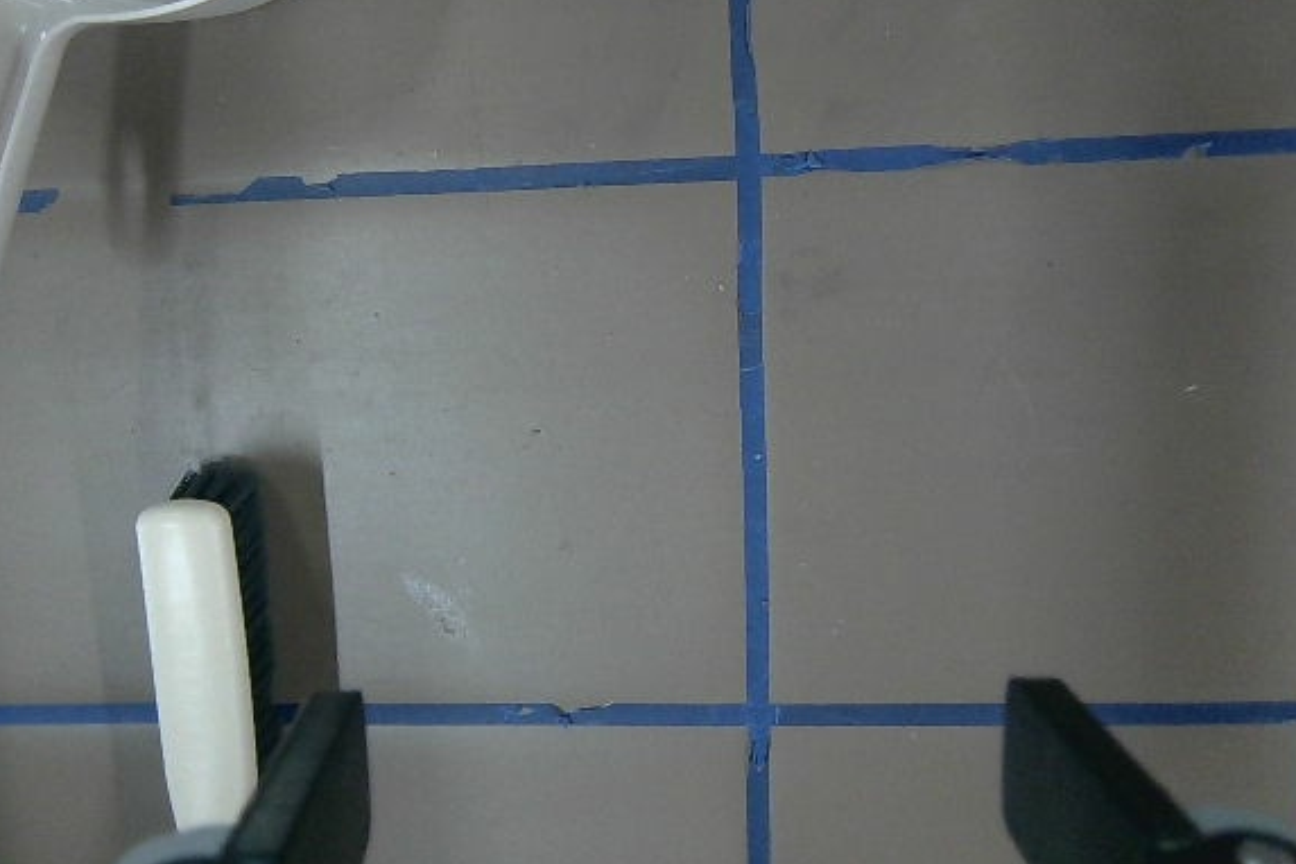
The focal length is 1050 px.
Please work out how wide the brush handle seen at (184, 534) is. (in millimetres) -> 37mm
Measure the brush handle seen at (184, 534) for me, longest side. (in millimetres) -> 135mm
